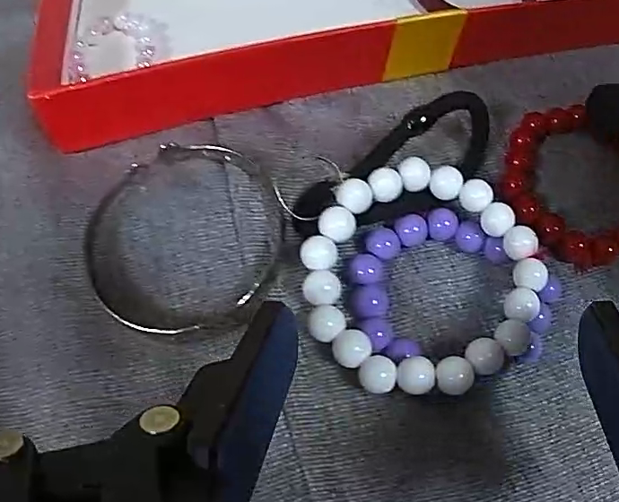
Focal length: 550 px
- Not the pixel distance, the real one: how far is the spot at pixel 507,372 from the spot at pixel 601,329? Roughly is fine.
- 50 mm
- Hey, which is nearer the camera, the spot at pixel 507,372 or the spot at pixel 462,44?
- the spot at pixel 507,372
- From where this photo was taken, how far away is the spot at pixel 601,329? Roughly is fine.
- 95 mm
